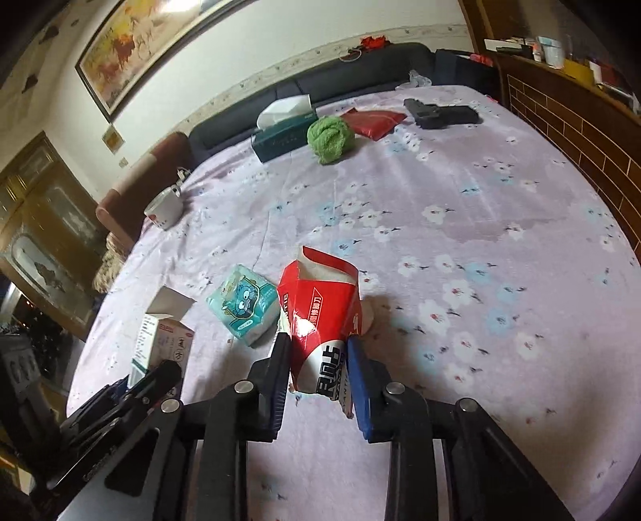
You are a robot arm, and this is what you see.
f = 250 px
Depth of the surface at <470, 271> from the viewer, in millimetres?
161 millimetres
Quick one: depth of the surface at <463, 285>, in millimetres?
158 millimetres
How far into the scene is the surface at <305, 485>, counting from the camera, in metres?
0.12 metres
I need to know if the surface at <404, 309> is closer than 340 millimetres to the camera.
yes
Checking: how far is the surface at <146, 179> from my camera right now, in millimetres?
1335 millimetres
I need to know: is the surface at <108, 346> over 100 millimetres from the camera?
yes
